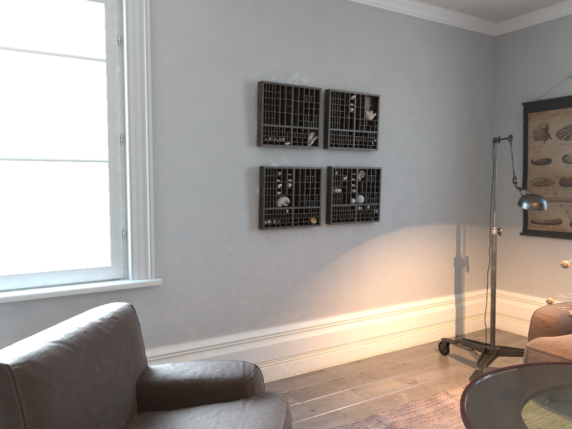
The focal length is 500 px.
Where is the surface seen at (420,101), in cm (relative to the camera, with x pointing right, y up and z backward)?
(109, 89, -402)

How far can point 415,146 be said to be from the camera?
4.01 metres

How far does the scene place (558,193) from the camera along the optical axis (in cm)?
400

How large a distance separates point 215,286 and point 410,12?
8.54 feet

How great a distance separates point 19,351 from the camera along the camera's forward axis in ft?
5.13

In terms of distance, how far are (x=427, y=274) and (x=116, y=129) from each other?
2711mm

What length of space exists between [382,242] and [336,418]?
148 cm

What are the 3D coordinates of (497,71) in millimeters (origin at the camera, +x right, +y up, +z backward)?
(1910, 1265, -4475)

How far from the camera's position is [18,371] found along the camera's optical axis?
149cm

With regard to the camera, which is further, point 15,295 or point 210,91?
point 210,91

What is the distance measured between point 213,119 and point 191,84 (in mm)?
248

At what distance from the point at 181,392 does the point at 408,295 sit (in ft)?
8.03

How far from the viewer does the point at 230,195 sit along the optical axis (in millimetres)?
3159

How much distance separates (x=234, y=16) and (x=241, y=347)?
2.11m

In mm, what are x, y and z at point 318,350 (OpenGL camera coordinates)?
(229, -992, -3530)

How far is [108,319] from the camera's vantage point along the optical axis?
200 cm

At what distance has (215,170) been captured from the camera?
10.2ft

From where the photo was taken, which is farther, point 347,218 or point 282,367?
point 347,218

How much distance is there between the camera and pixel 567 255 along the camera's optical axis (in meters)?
3.99

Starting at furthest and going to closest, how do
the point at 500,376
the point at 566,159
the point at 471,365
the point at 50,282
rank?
the point at 566,159 → the point at 471,365 → the point at 50,282 → the point at 500,376

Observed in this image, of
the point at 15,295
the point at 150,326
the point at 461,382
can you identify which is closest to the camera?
the point at 15,295

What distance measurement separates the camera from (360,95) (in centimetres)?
359

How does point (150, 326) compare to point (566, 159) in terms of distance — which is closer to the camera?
point (150, 326)
